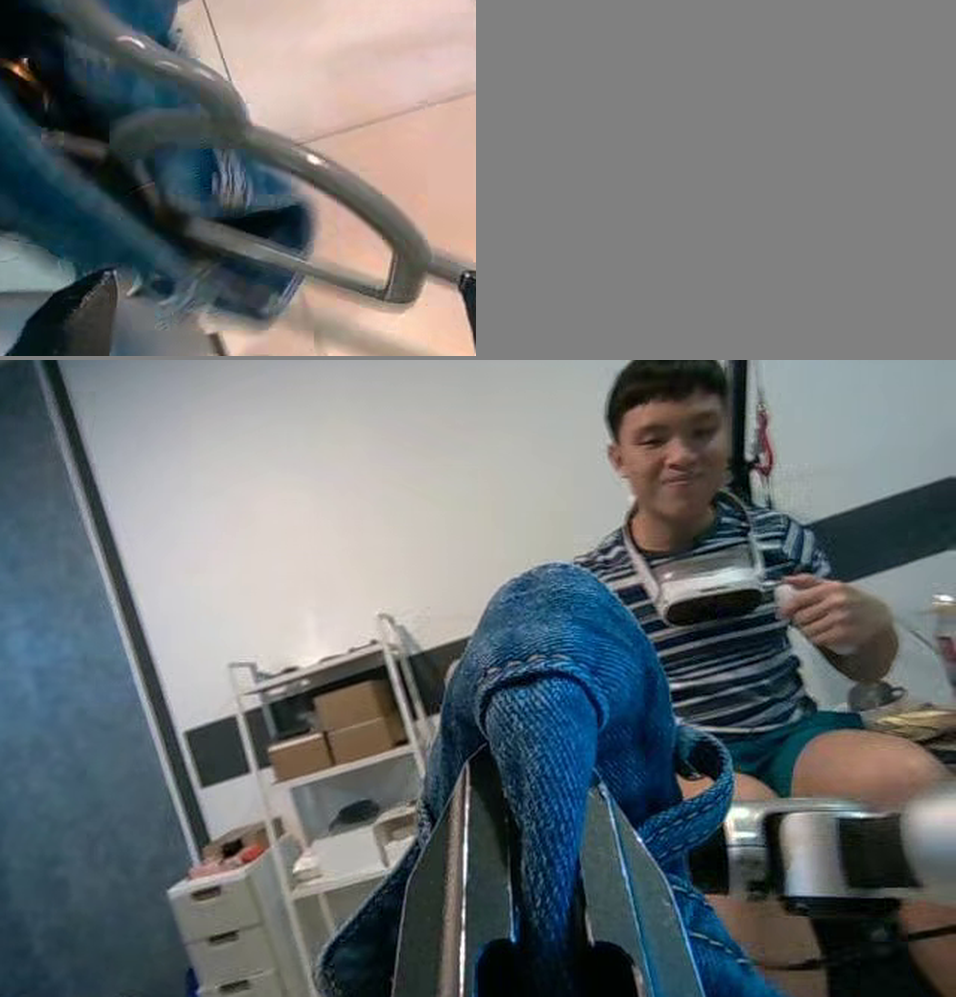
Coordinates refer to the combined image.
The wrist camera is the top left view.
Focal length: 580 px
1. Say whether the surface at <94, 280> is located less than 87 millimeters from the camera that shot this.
No
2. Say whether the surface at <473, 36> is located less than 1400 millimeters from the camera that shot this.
Yes
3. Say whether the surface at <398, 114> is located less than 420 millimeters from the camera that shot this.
No
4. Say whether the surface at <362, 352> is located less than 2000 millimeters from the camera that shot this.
Yes
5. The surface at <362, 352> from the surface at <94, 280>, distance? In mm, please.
It's about 827 millimeters.
